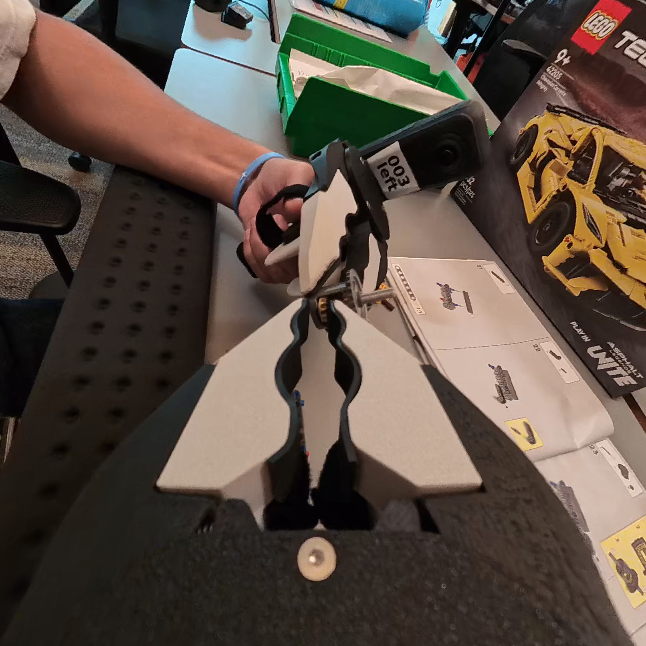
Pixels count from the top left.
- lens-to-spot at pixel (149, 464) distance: 6.6 cm
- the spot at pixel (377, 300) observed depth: 14.7 cm
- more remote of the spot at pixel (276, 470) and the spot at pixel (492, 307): The spot at pixel (492, 307)
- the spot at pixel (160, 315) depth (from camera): 24.9 cm
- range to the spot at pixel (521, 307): 42.3 cm
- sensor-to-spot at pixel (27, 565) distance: 15.3 cm
